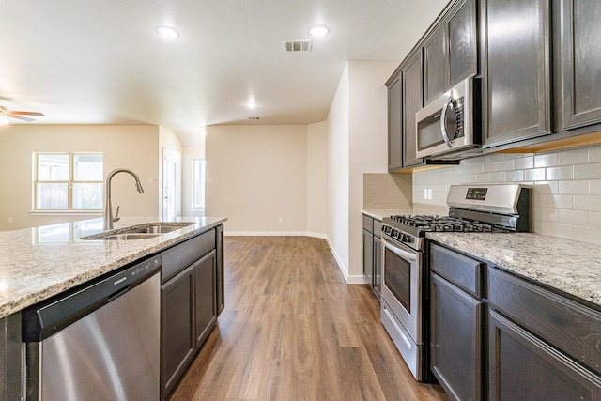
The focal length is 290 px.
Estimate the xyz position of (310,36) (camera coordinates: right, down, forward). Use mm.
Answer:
(101, -1682, 2955)

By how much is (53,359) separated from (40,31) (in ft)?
11.6

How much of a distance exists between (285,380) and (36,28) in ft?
12.7

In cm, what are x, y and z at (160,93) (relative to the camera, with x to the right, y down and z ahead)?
(-231, -176, 475)

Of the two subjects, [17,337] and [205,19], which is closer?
[17,337]

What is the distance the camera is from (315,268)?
4102 mm

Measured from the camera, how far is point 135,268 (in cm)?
115

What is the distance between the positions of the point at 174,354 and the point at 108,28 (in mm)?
3039

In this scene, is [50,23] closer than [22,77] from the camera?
Yes

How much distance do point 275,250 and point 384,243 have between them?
3.29m

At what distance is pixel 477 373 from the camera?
1.19 m

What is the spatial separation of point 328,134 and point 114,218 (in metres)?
4.80

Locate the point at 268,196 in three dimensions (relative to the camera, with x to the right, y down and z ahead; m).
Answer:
(-0.79, -0.09, 7.00)

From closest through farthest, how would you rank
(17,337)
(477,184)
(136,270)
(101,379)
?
(17,337), (101,379), (136,270), (477,184)

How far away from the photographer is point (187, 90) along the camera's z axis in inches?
182

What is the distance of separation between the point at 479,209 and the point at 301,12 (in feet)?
7.15

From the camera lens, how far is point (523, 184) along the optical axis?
167cm

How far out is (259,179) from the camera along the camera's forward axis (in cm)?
699

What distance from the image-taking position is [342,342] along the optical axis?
6.93 ft

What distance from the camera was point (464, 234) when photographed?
5.07 ft

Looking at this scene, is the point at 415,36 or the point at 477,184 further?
the point at 415,36

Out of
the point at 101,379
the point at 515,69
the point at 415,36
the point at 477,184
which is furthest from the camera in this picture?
the point at 415,36

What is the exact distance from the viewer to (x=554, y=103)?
1.20 meters
